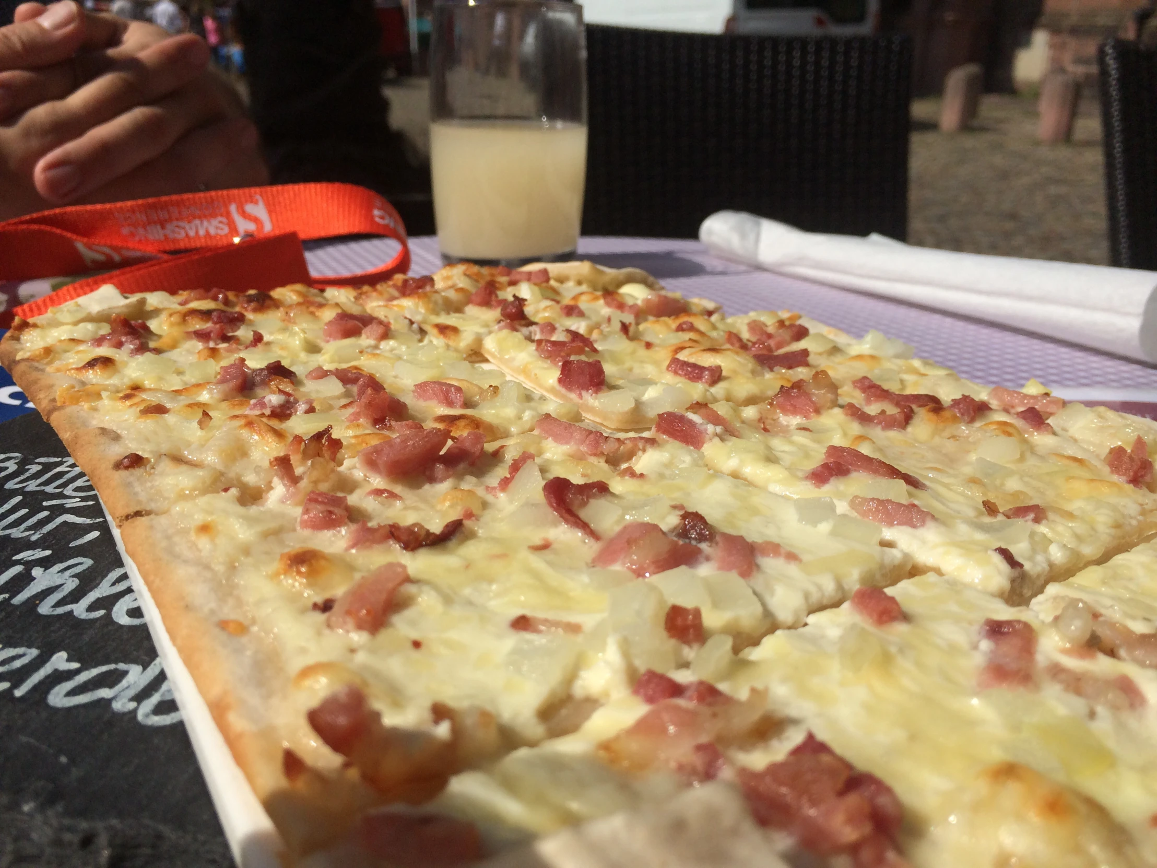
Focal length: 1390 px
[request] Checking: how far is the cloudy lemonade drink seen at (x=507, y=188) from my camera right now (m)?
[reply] approximately 0.581 metres
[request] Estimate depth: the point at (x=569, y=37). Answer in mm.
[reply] approximately 582 millimetres
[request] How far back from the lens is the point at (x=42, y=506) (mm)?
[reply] approximately 419 millimetres
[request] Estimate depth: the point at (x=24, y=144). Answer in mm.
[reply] approximately 578 millimetres
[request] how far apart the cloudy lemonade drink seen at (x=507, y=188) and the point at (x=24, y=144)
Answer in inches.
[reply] approximately 7.9 inches
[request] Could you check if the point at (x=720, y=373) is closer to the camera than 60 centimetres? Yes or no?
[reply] yes
